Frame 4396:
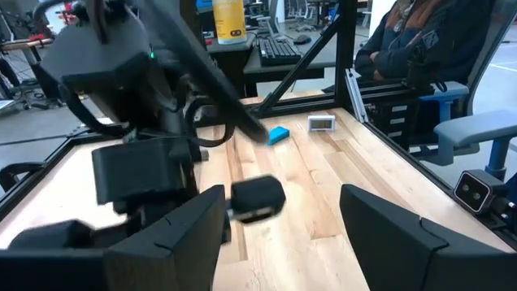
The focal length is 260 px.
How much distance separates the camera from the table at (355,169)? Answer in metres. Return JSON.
{"value_m": 0.477}
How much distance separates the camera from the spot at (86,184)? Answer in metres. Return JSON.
{"value_m": 0.515}
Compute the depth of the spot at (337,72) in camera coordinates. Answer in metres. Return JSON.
{"value_m": 0.687}
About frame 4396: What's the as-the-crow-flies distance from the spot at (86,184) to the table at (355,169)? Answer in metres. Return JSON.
{"value_m": 0.518}
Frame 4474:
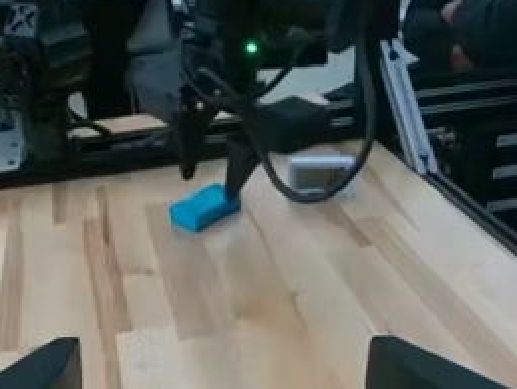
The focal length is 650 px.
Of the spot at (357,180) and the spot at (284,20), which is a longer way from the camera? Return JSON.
{"value": "spot at (357,180)"}
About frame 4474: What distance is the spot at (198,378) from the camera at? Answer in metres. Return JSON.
{"value_m": 0.410}
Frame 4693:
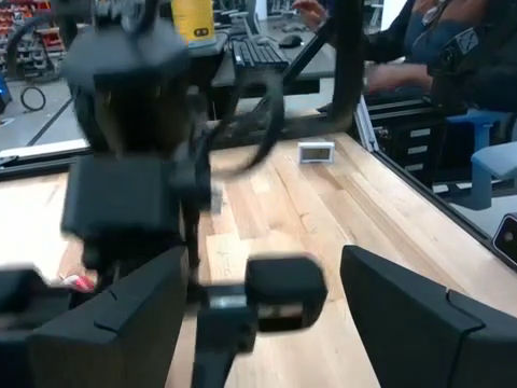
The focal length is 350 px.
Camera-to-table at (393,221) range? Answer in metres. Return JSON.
{"value_m": 0.469}
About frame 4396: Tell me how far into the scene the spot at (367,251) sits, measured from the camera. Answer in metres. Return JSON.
{"value_m": 0.084}
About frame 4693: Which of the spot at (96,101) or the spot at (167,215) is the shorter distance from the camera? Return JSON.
{"value": "spot at (167,215)"}
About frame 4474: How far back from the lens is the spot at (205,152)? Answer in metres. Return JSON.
{"value_m": 0.721}
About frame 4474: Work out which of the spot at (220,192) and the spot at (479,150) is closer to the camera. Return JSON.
{"value": "spot at (220,192)"}
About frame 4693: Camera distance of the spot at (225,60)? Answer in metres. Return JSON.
{"value_m": 1.071}
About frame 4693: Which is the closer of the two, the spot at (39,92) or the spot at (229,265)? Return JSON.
{"value": "spot at (229,265)"}
